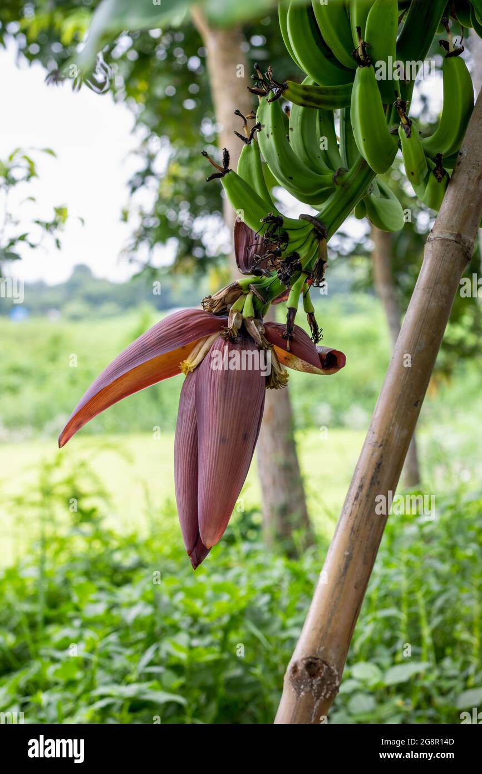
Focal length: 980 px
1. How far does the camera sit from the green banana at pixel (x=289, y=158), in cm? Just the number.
94.0
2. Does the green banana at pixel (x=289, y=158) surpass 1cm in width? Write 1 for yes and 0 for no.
1
